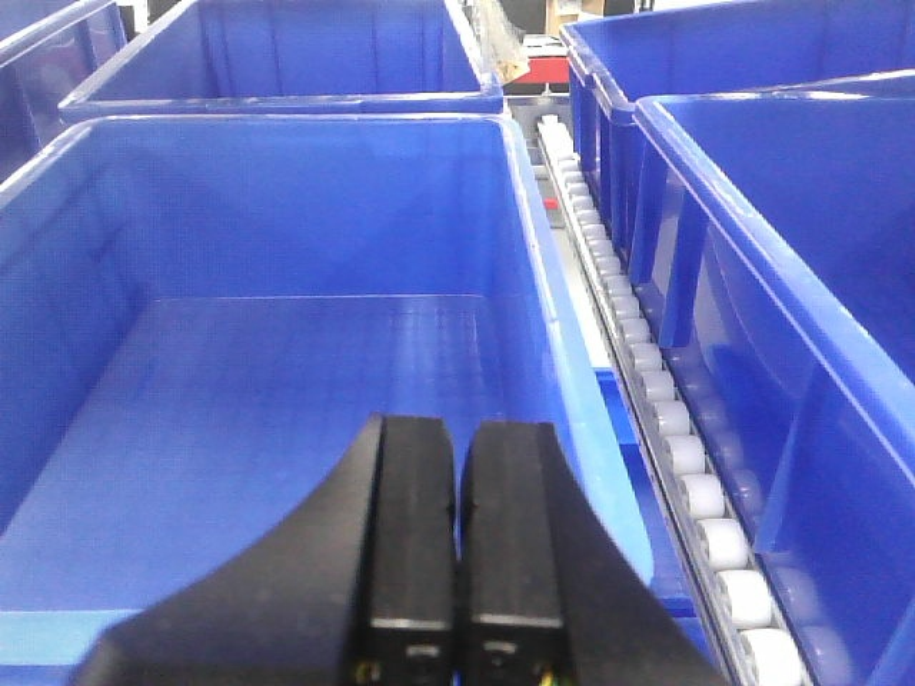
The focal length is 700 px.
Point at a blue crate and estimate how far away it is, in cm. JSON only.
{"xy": [220, 56], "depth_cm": 99.6}
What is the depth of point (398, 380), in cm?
52.0
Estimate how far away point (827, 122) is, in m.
0.566
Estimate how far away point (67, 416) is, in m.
0.480
